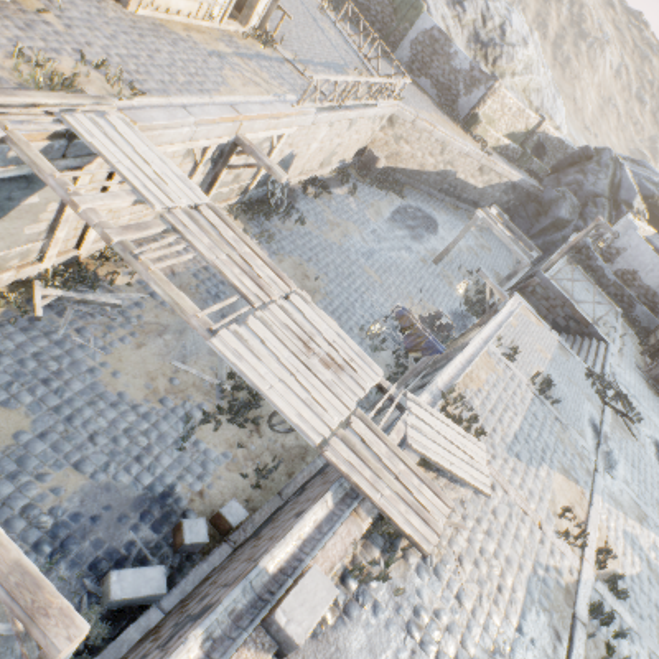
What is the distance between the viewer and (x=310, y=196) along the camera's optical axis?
20.3 metres

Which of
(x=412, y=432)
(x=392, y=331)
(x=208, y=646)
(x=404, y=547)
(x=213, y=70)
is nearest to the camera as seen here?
(x=208, y=646)

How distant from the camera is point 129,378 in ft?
34.8

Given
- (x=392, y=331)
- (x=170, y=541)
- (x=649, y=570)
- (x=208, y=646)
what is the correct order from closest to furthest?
1. (x=208, y=646)
2. (x=170, y=541)
3. (x=649, y=570)
4. (x=392, y=331)

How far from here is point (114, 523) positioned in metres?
8.70

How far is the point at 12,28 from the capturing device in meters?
9.94

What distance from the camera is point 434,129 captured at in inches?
1016

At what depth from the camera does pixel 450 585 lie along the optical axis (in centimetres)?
705

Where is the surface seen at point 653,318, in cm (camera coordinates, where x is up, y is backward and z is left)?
(54, -2414, -1610)

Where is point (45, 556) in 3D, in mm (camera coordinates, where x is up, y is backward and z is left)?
(-3157, -7926, 3863)

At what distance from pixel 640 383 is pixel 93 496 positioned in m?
18.6

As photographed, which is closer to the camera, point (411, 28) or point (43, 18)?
point (43, 18)

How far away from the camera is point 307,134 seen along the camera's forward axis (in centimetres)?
1741

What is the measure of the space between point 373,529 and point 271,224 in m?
12.3

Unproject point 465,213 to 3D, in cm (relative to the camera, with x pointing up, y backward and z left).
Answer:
(712, -3156, -847)

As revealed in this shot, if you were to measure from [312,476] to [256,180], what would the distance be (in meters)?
9.64

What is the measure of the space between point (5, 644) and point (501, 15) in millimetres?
44349

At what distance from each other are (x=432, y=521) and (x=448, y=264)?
18520mm

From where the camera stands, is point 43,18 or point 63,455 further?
point 43,18

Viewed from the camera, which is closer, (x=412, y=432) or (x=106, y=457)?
(x=412, y=432)

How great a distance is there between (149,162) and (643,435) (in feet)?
50.5

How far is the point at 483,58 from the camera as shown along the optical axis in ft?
116

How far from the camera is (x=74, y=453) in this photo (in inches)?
358
